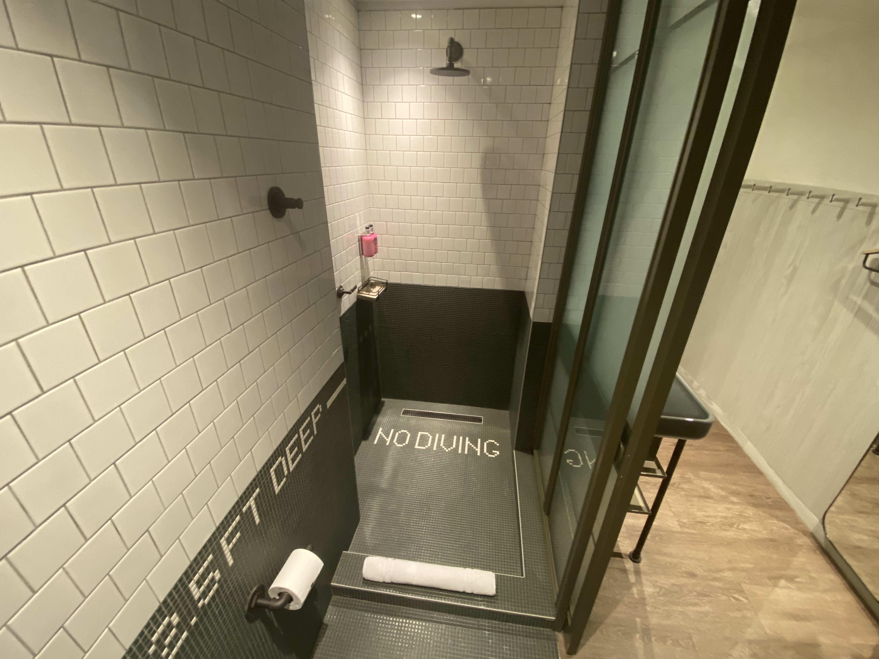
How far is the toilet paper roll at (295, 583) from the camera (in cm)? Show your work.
Opposite edges: (318, 556), (286, 608)
Real size ≈ 19.9 cm
Size in the image = √((318 - 286)² + (608 - 556)²) = 61 px
Focal length ≈ 370 px
Distance = focal length × real size / size in the image = 370 × 19.9 / 61 = 120.7 cm
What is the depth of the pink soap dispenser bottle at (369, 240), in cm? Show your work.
Opposite edges: (369, 223), (371, 257)
Real size ≈ 20.0 cm
Size in the image = √((371 - 369)² + (257 - 223)²) = 34 px
Distance = focal length × real size / size in the image = 370 × 20.0 / 34 = 217.6 cm
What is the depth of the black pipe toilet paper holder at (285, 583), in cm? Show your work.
Opposite edges: (247, 612), (312, 551)
Real size ≈ 26.7 cm
Size in the image = √((312 - 247)² + (612 - 551)²) = 89 px
Distance = focal length × real size / size in the image = 370 × 26.7 / 89 = 111.0 cm
